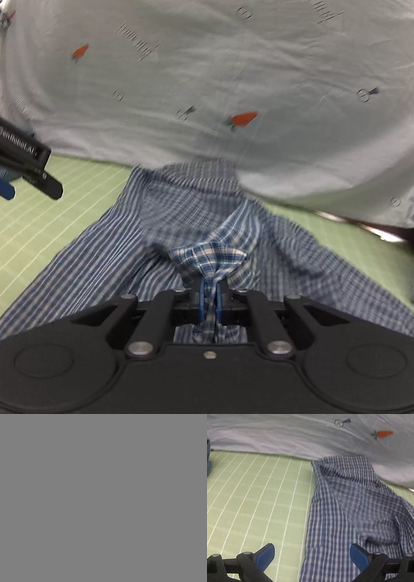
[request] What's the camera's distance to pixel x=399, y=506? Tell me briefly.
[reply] Looks like 35.9 cm.
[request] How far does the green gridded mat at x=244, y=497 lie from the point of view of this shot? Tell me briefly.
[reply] 32.3 cm or so.
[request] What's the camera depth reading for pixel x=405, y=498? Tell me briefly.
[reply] 46.8 cm, roughly.
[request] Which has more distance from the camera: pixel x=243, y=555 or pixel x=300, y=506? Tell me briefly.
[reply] That would be pixel x=300, y=506.
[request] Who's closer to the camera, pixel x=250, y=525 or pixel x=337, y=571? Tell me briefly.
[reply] That's pixel x=337, y=571.
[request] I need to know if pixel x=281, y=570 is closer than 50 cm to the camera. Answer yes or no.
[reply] Yes
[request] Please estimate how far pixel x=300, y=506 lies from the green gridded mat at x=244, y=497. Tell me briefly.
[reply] 13.6 cm
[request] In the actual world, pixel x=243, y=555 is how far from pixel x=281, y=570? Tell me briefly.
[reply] Somewhere around 16.2 cm.
